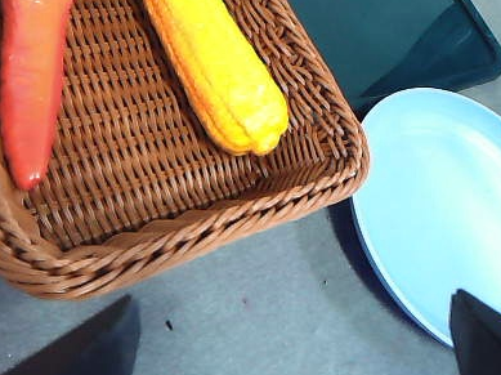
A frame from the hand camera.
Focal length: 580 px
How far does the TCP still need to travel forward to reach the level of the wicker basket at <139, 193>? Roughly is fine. Close to 17 cm.
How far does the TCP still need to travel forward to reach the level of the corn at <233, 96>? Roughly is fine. Close to 20 cm.
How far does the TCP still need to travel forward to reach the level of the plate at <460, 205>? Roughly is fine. Close to 29 cm.
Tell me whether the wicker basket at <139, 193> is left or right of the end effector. Left!
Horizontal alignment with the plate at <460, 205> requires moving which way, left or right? Pretty sure it's right.
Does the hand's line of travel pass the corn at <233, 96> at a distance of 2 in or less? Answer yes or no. Yes.
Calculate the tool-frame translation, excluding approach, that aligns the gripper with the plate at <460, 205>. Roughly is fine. The in-plane displacement from the gripper axis to the plate at <460, 205> amounts to 12 cm right and 10 cm down.
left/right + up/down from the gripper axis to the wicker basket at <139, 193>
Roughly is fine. It's 8 cm left and 5 cm down in the gripper's frame.
